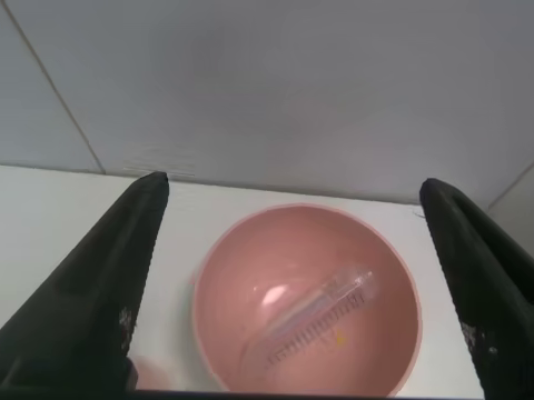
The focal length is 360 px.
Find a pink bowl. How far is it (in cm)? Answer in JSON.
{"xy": [289, 245], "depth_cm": 30.2}
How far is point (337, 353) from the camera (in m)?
0.281
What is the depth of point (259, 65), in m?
0.250
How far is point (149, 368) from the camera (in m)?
0.282
